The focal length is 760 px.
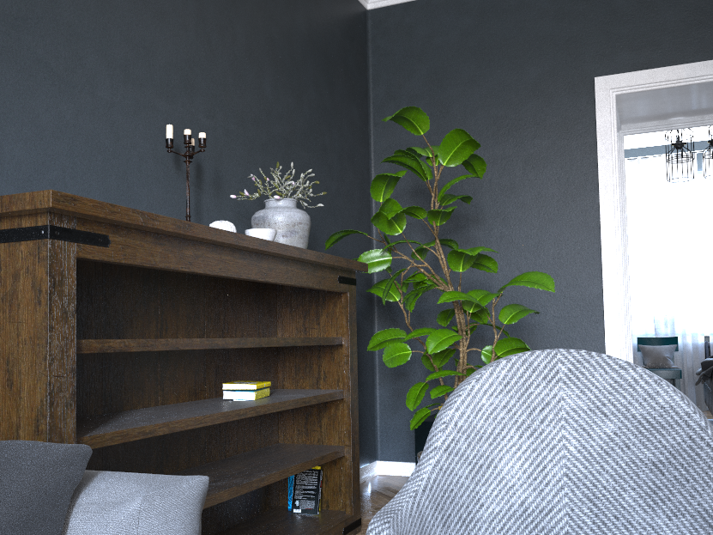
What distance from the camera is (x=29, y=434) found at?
165cm

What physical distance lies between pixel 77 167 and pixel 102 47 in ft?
1.45

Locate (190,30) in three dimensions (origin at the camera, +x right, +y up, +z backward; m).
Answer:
(-0.66, 0.94, -3.02)

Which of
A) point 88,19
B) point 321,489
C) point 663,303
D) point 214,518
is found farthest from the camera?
point 663,303

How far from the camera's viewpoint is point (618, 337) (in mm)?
4209

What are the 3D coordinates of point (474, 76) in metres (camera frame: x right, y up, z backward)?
(0.71, 1.15, -4.67)

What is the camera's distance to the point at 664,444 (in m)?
1.26

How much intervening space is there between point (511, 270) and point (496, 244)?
18 cm

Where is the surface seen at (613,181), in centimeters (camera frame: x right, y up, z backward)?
(143, 47, -430)

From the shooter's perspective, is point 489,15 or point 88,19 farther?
point 489,15

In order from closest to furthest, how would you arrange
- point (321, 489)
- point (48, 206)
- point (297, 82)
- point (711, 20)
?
point (48, 206), point (321, 489), point (297, 82), point (711, 20)

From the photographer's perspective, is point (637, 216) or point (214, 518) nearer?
point (214, 518)

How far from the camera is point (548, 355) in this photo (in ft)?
4.51

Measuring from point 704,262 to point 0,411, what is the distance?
27.6 ft

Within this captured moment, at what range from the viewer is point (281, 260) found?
272 cm

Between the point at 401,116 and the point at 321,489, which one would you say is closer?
the point at 321,489

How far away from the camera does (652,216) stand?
8.48m

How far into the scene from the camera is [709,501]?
1.20m

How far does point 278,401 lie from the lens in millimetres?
2738

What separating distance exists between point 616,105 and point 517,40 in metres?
0.72

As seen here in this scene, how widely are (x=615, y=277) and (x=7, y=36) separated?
3.28m

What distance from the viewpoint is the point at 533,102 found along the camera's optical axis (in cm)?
452

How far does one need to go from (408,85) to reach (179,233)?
3.06 meters
